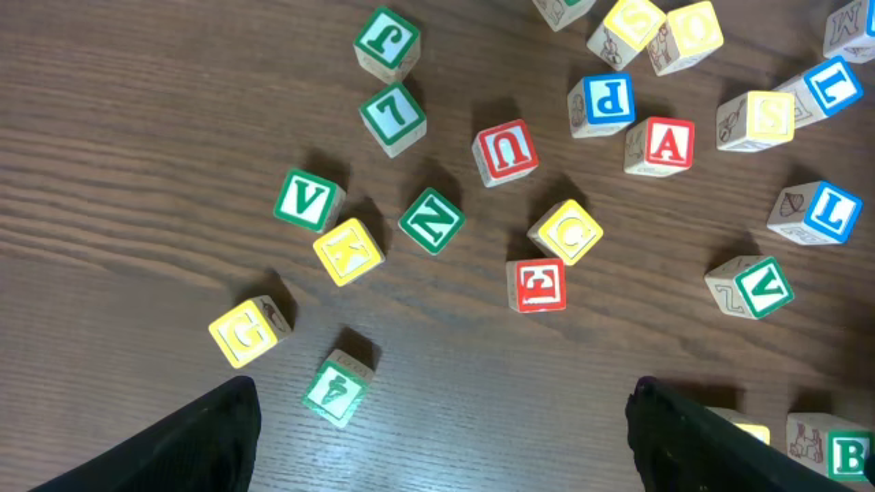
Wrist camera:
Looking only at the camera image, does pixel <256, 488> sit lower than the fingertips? Yes.
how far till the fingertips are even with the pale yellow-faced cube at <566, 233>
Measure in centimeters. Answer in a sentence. The approach depth from the fingertips to the pale yellow-faced cube at <566, 233> is about 17 centimeters.
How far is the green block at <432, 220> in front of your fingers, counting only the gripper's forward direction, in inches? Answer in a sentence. Depth-wise, along the approach, the green block at <432, 220> lies in front of the fingers by 7 inches.
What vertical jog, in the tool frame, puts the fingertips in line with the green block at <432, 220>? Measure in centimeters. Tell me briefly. You'd move 3 centimeters down.
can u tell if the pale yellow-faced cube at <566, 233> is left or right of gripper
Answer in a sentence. The pale yellow-faced cube at <566, 233> lies to the gripper's right.
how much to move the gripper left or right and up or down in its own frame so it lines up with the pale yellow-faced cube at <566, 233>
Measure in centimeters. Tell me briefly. It's 8 centimeters to the right and 4 centimeters down.
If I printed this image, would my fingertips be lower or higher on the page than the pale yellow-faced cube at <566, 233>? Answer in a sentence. In the image, the fingertips appear lower than the pale yellow-faced cube at <566, 233>.
